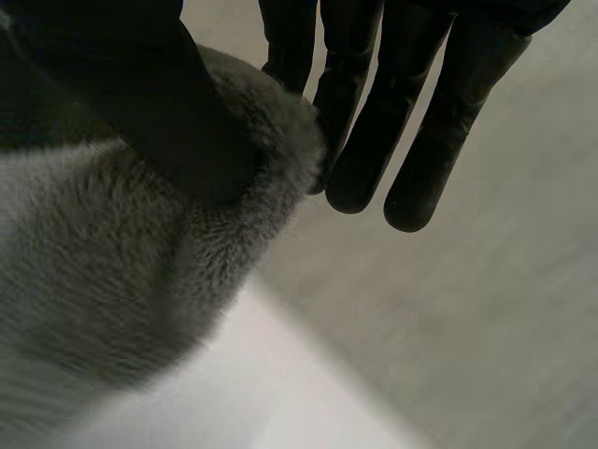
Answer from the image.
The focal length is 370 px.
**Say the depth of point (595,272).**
roughly 0.520 m

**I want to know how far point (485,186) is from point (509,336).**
roughly 0.233 m

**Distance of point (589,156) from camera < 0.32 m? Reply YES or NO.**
NO

